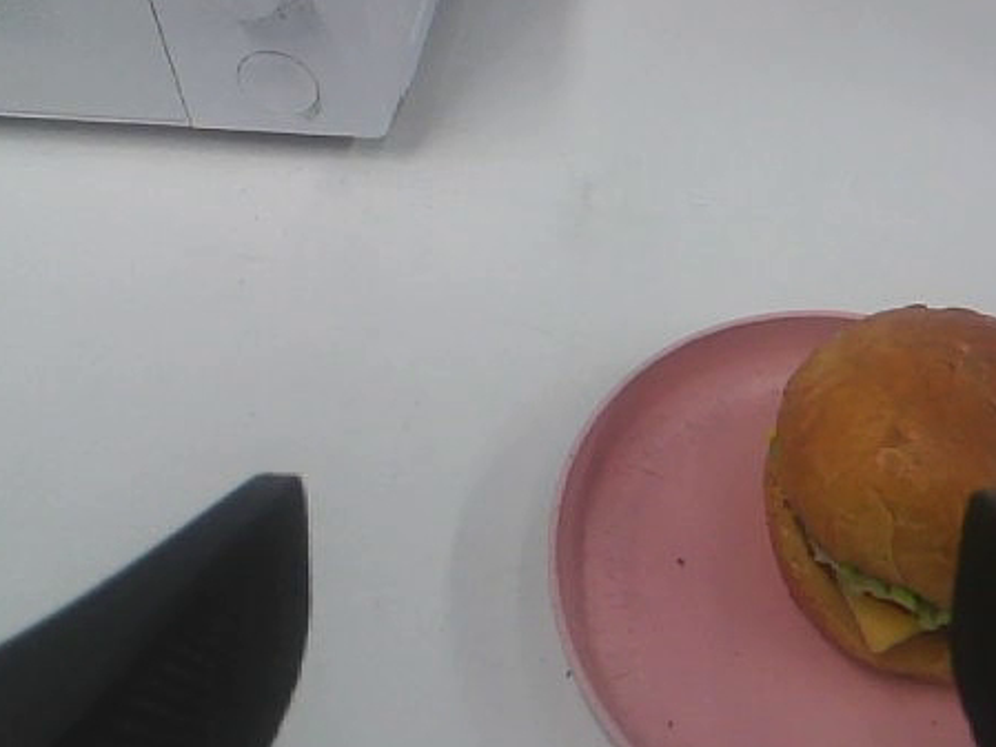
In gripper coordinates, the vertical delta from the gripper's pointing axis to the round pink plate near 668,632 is 16.7 centimetres down.
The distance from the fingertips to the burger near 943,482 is 20.0 centimetres.
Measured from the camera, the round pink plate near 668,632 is 36.4 centimetres away.
